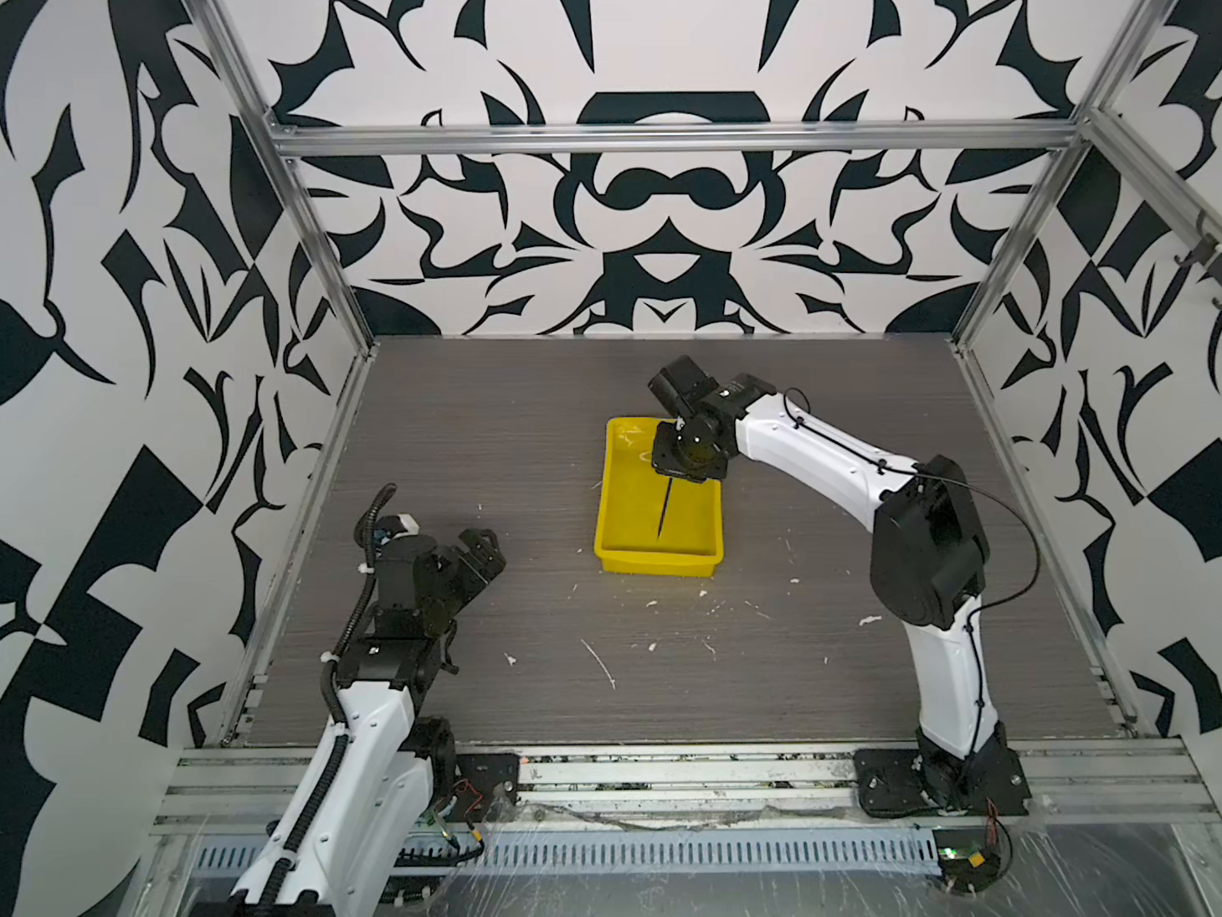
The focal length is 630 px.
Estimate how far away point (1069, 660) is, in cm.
87.0
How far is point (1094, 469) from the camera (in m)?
0.93
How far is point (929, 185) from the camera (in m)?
1.04
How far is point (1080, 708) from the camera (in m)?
0.81
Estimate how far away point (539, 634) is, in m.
0.88
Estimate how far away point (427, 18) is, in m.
0.84
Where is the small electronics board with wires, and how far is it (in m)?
(969, 857), 0.716 m
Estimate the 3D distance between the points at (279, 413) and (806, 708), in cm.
89.3
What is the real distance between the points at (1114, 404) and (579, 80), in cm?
88.1
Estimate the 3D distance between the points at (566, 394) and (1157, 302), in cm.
94.3
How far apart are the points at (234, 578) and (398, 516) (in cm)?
32.8
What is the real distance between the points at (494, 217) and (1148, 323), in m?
0.97
